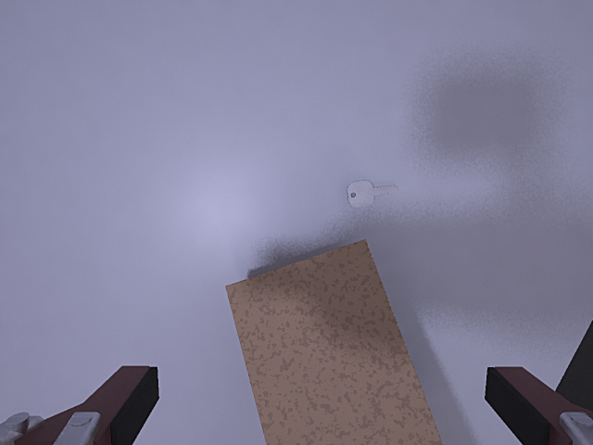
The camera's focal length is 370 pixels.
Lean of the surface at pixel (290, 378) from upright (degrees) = 70
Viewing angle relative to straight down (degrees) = 6
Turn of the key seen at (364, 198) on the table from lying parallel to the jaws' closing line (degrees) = 8
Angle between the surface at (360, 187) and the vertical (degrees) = 90
